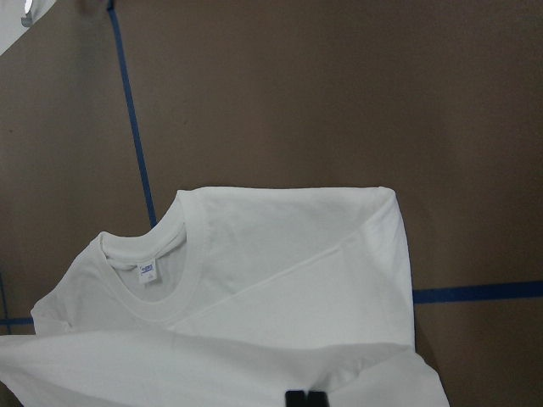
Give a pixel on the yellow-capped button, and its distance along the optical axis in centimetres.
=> There isn't a yellow-capped button in this view.
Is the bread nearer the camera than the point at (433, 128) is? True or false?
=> I can't see the bread here.
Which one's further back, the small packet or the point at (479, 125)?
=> There isn't a small packet in this view.
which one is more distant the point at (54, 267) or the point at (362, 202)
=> The point at (54, 267), by depth.
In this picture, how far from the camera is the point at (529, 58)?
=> Roughly 23.3 cm from the viewpoint.
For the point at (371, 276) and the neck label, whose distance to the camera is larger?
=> The neck label is the farther one.
